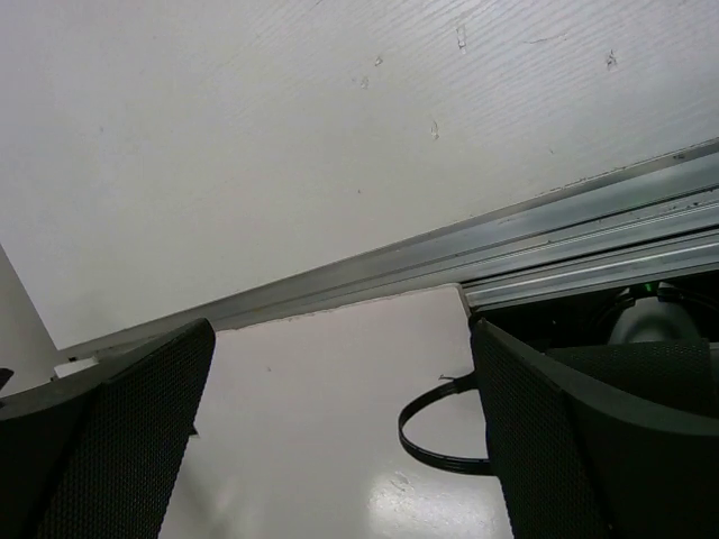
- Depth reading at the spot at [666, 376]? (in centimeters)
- 11.5 cm
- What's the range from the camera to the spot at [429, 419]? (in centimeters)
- 32.8 cm
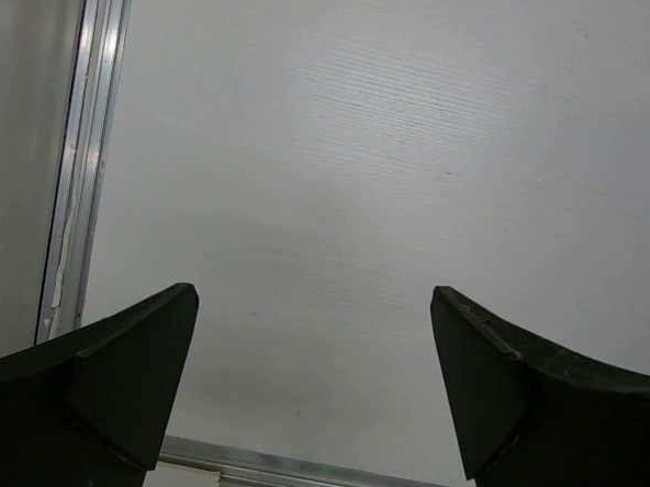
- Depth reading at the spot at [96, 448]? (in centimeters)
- 8.9 cm
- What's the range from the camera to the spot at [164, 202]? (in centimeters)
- 38.5 cm
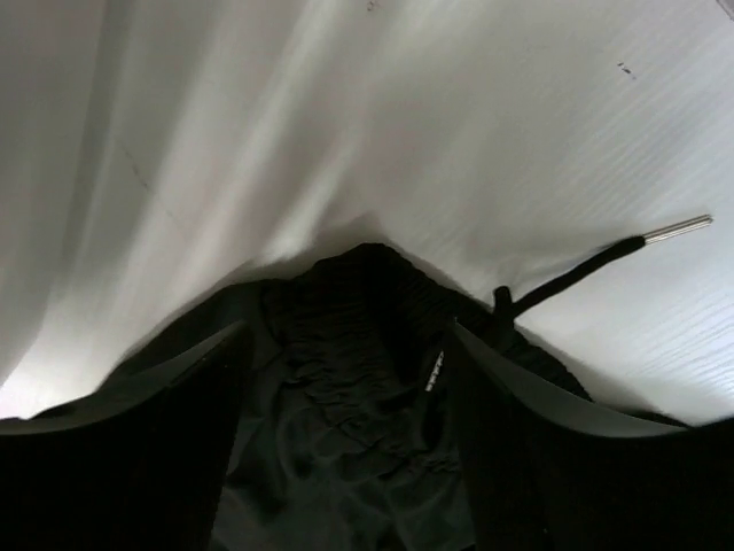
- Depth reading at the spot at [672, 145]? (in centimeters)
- 12.7 cm
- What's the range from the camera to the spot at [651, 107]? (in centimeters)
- 12.1 cm
